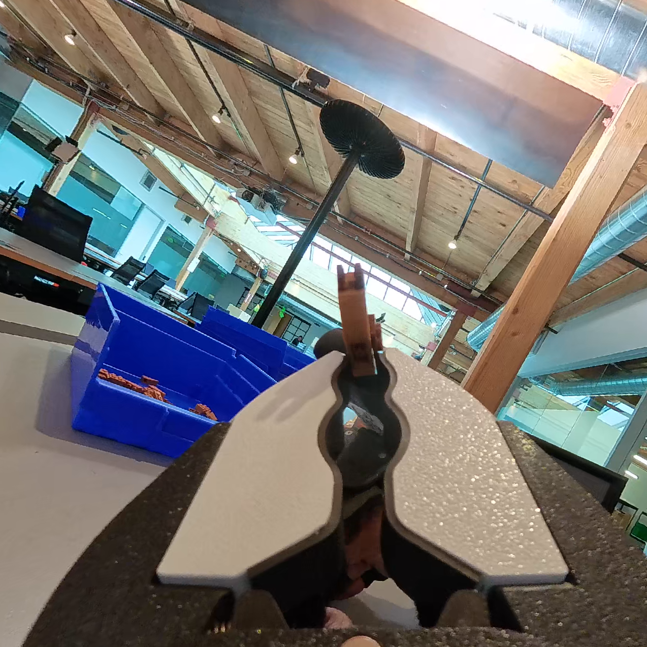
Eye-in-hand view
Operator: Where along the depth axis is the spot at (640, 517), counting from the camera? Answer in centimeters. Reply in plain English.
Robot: The estimated depth of the spot at (640, 517) from the camera is 332.2cm.
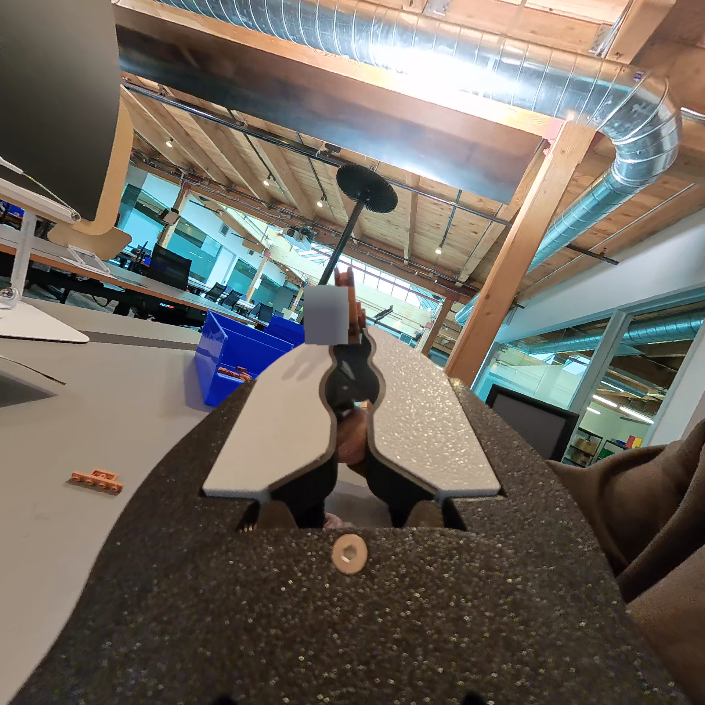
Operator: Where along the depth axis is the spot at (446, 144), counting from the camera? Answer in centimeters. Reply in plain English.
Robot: The estimated depth of the spot at (446, 144) from the camera is 218.6cm.
